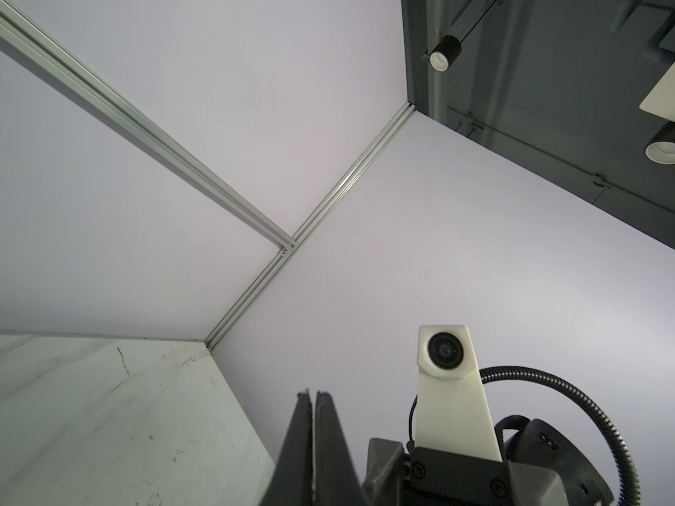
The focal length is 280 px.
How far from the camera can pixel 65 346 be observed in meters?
0.484

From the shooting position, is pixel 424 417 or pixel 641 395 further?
pixel 641 395

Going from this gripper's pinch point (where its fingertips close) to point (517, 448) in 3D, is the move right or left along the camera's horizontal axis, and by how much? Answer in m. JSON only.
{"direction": "right", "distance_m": 0.143}

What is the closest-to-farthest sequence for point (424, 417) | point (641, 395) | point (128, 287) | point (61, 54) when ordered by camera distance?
point (424, 417)
point (61, 54)
point (128, 287)
point (641, 395)

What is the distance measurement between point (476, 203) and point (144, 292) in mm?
838

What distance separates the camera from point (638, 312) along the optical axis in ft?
2.091

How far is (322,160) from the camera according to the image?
76.3cm

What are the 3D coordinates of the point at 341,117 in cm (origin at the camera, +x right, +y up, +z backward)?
(0.7, 31.9, -71.5)

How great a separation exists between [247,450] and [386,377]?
367 millimetres

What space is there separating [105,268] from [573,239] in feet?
3.280

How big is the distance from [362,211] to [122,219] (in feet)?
1.979

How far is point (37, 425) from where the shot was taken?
0.370 metres

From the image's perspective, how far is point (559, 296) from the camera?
682 mm

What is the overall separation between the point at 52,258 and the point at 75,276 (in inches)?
2.10

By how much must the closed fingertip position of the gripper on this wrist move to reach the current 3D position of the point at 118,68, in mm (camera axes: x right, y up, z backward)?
(-275, 272, -249)

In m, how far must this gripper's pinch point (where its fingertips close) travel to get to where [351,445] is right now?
0.741

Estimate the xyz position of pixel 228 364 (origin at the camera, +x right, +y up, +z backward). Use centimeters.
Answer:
(-34.0, -32.5, -86.5)

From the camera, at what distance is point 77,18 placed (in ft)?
0.963

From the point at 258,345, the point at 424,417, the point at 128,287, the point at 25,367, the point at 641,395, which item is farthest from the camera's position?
the point at 258,345

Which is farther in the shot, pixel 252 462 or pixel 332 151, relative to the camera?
pixel 332 151

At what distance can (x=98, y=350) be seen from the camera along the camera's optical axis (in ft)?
1.743

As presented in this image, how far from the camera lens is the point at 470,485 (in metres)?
0.158

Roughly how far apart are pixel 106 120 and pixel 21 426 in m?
0.408

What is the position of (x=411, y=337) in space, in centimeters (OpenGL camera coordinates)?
(18.6, -20.0, -74.3)

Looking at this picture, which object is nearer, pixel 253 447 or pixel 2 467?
pixel 2 467

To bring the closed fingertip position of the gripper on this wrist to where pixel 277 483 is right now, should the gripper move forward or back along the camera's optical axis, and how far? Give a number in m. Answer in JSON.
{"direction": "back", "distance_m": 0.033}

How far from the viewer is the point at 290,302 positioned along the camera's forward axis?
0.862 meters
